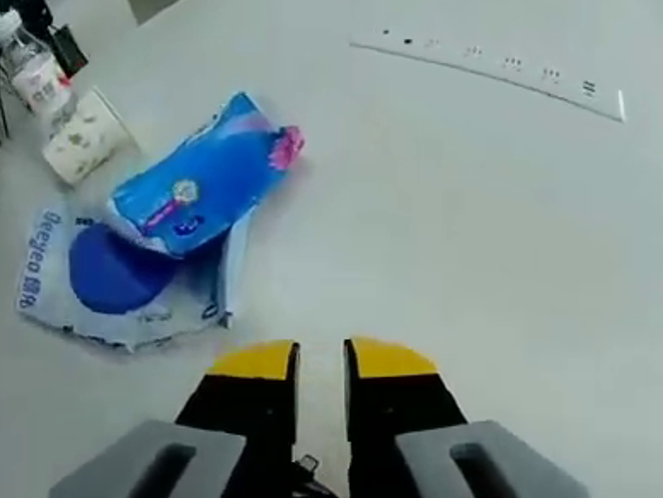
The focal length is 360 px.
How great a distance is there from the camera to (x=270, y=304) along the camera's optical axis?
205 mm

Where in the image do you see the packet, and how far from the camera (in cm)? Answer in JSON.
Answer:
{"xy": [201, 186], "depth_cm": 22.1}

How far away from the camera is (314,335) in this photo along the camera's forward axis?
0.630 ft

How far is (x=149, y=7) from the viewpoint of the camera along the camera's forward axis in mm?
2496

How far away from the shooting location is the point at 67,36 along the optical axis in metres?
1.232

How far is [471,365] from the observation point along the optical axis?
0.560 ft

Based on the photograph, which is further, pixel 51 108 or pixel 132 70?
pixel 132 70

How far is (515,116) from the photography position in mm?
251

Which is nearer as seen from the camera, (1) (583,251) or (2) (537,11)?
(1) (583,251)

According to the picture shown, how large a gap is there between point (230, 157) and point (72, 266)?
153 mm

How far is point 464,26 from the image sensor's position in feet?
1.088

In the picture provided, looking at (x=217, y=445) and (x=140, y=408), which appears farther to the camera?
(x=140, y=408)

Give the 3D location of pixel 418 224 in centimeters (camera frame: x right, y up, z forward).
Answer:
(5.4, 1.4, 21.7)

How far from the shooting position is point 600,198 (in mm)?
202

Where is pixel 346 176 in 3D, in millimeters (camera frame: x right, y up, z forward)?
(11, 50, 244)

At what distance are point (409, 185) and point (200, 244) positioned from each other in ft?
0.454

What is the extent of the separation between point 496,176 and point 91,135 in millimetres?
333

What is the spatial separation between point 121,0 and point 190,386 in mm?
2135
